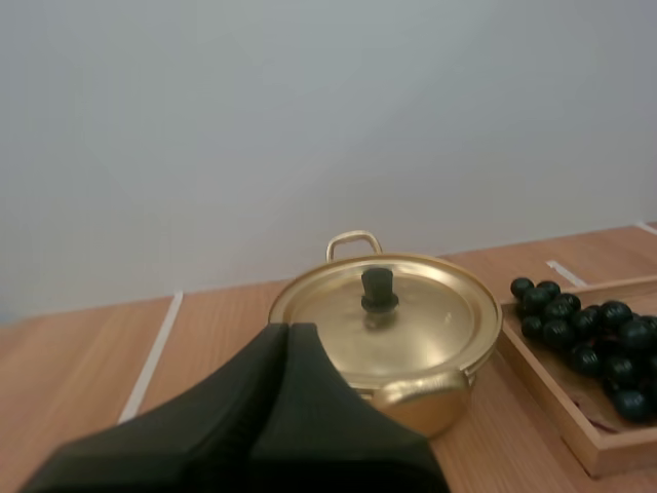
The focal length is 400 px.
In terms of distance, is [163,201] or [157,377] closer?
[157,377]

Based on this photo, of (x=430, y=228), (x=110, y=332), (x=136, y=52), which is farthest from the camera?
(x=430, y=228)

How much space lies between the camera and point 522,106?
457 mm

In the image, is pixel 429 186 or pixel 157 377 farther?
pixel 429 186

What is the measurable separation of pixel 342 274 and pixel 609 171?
0.39 metres

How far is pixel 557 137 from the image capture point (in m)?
0.48

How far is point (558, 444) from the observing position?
26.3 cm

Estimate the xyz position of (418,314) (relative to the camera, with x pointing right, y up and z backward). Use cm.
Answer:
(5.9, -5.0, -28.5)

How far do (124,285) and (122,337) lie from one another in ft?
0.28

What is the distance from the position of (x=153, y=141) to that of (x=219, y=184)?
0.08m

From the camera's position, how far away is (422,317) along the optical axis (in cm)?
28.2

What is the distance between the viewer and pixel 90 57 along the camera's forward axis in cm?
38.5

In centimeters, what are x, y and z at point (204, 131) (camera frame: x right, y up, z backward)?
(-14.1, 12.2, -42.8)

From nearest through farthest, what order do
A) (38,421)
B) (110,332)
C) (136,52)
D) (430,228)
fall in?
(38,421) < (136,52) < (110,332) < (430,228)

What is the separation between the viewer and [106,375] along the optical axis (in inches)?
14.82

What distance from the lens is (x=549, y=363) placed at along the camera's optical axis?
317 millimetres

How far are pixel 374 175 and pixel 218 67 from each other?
0.20 meters

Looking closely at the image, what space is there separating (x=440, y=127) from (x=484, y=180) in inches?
3.53

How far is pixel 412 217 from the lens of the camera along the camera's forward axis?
0.50 meters

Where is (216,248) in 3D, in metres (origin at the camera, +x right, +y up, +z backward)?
(-0.146, -0.003, -0.487)

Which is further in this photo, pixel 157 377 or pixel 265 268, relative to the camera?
pixel 265 268

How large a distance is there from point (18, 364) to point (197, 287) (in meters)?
0.19

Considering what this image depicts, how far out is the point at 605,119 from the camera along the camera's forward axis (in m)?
0.47
